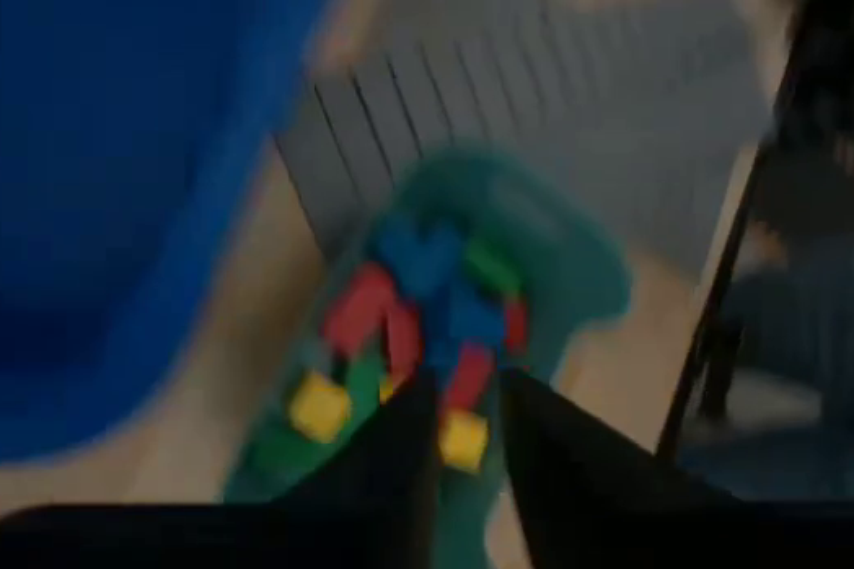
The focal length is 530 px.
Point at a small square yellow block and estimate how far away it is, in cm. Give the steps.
Position in the image: (318, 408)
Edge pixels: (304, 434), (335, 384)
Span in pixels = √((335 - 304)² + (434 - 384)²) = 59 px
Physical span ≈ 4.0 cm
Distance = focal length · physical span / span in pixels = 530 · 4.0 / 59 = 35.9 cm
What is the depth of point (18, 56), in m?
0.30
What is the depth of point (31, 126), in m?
0.30
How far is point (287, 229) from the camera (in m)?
0.39
